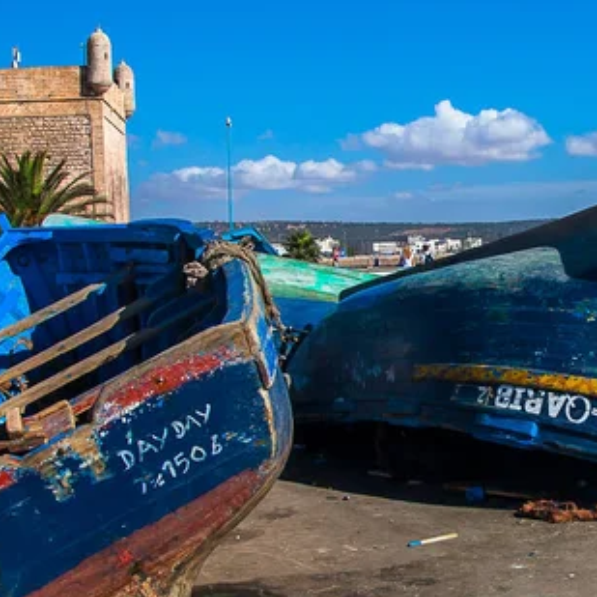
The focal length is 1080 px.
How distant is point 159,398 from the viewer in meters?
4.36

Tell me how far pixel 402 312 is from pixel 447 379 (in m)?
0.76

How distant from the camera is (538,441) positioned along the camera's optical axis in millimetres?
7100

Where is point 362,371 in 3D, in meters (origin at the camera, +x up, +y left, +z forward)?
(-0.57, -0.50, 8.42)

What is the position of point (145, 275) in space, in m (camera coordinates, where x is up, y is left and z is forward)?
(0.19, 1.26, 9.00)

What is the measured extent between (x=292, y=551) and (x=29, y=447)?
2.72m

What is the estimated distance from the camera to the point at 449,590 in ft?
18.8

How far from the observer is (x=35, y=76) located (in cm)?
4081

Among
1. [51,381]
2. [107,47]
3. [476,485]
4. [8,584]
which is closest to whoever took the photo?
[8,584]

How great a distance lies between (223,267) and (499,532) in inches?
95.1

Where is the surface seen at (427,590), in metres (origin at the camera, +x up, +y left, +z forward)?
(-1.55, -0.69, 5.74)

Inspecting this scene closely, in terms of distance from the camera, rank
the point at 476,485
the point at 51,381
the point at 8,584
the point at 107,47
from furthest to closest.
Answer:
the point at 107,47 → the point at 476,485 → the point at 51,381 → the point at 8,584

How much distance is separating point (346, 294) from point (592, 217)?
2.78m

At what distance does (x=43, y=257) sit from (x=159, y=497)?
18.9 feet

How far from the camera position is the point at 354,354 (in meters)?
8.54

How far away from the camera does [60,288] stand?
964cm

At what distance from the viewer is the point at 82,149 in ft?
134

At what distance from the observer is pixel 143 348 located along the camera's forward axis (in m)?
7.74

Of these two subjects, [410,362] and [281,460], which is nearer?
[281,460]

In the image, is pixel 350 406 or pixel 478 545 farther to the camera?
pixel 350 406

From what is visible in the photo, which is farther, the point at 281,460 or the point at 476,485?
the point at 476,485

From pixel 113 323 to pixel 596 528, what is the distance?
341 centimetres

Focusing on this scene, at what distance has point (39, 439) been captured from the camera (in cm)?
430
